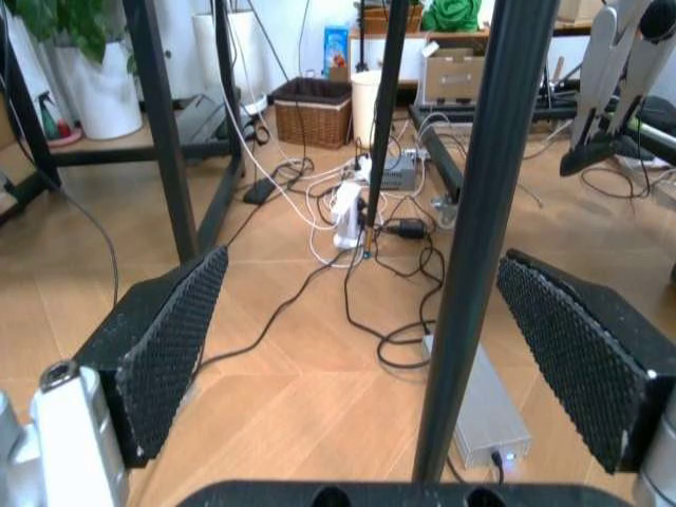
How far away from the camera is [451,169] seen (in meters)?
1.29

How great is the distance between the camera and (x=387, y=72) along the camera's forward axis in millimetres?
873

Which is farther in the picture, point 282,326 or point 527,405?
point 282,326

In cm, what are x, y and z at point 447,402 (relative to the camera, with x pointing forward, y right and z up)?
(37.4, 12.3, -12.0)

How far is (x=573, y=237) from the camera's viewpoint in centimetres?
121.6

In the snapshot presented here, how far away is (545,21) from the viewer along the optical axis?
10.05 inches

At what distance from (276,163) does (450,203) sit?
2.976 ft

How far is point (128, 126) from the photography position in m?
2.15

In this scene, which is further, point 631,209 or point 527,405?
point 631,209

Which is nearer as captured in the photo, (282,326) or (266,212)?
(282,326)

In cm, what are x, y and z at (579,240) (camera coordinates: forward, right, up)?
(120.0, 86.2, 4.5)

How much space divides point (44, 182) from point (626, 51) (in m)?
2.27

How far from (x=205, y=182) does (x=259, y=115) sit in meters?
0.77

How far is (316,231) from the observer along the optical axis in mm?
1285

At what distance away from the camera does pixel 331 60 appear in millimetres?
2252

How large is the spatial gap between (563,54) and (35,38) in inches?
125.01

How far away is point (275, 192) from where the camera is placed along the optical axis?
152.3 cm

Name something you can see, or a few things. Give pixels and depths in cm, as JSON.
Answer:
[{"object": "black table leg", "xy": [475, 233], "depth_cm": 31.3}]
